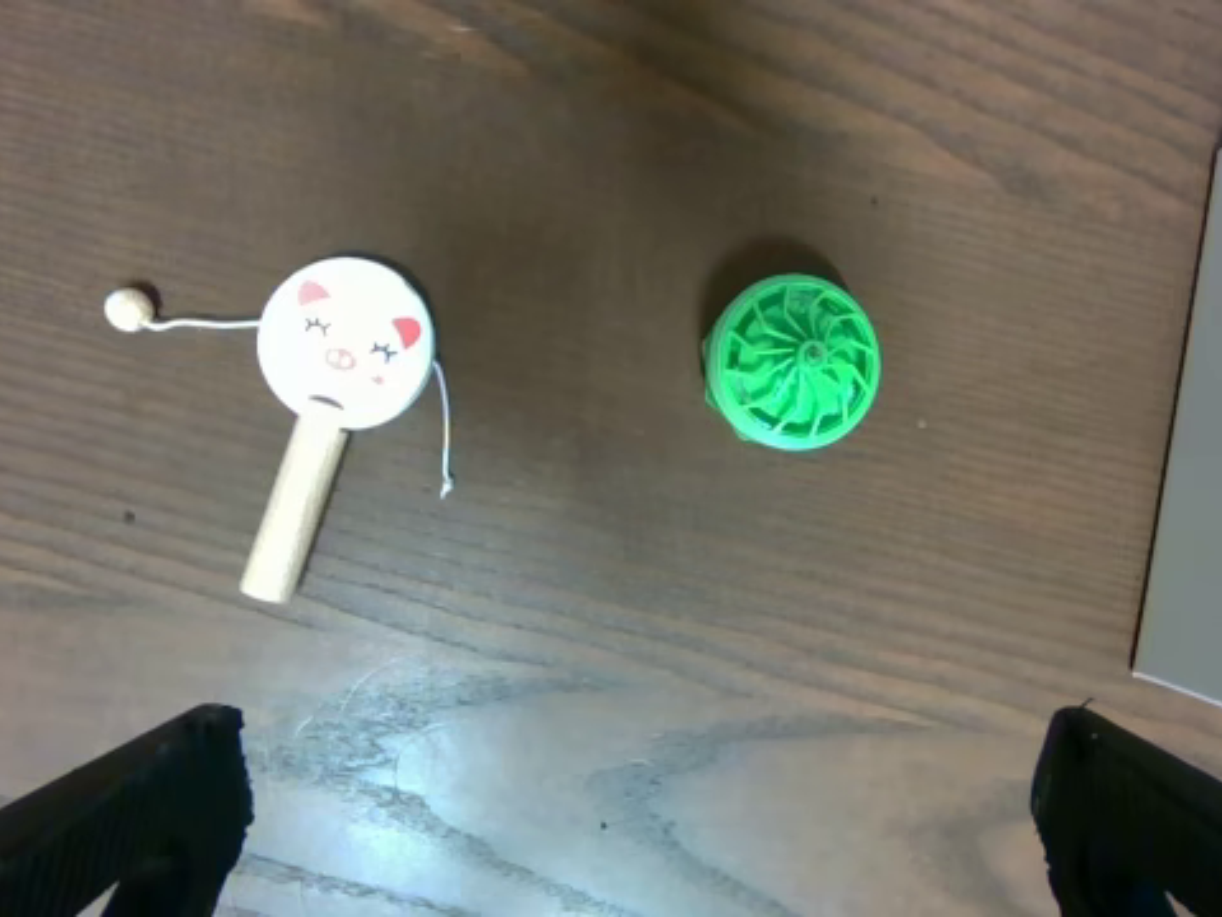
Prompt: What's the green disc at (790, 347)'s width? [centimeters] Leave out the unit.
Response: 5.1

Prompt: Let me know the depth of the green disc at (790, 347). [centimeters] Leave out the unit.
Response: 23.9

